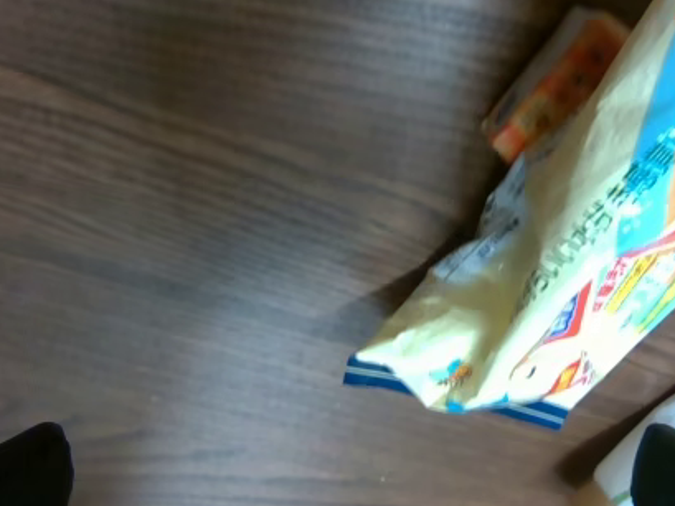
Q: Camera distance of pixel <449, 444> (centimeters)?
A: 28.4 centimeters
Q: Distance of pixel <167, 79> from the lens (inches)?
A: 8.0 inches
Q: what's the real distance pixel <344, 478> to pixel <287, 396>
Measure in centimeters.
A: 6.5 centimeters
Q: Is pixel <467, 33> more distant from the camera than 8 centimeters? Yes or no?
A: yes
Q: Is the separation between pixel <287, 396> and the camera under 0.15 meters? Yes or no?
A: no
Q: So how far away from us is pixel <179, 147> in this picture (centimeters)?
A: 21.4 centimeters
